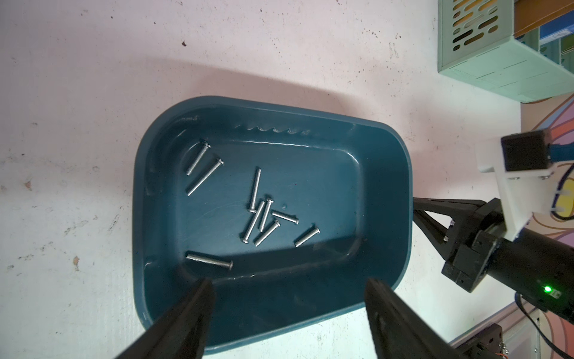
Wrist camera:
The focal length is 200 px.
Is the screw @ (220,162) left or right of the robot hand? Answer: I'd say left.
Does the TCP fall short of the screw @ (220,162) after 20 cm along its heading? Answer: no
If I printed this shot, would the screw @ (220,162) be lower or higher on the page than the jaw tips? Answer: The screw @ (220,162) is higher in the shot.
